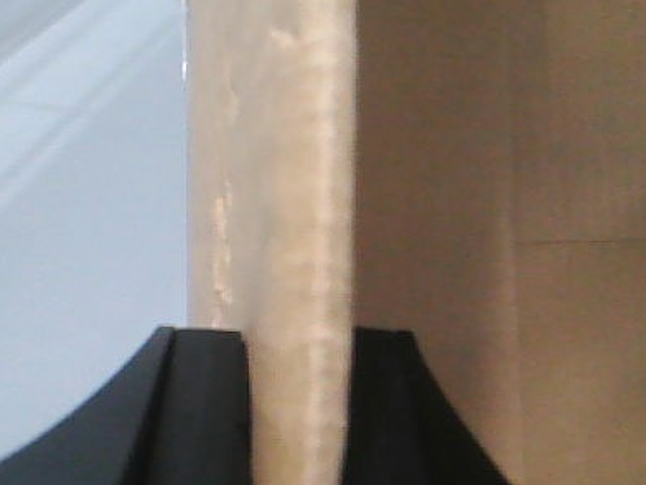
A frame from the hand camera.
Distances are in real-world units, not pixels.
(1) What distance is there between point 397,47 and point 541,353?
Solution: 0.145 m
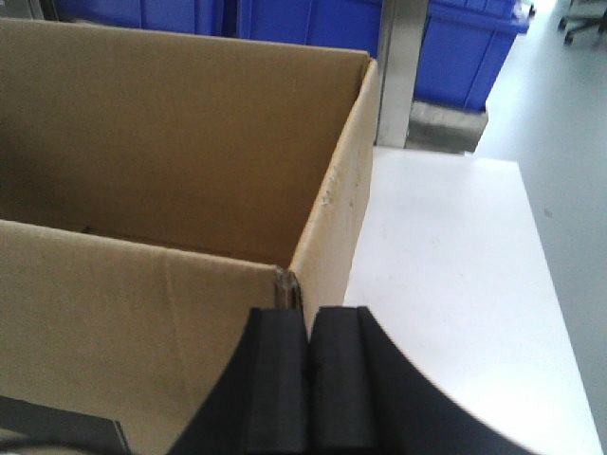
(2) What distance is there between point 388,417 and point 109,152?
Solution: 0.450 m
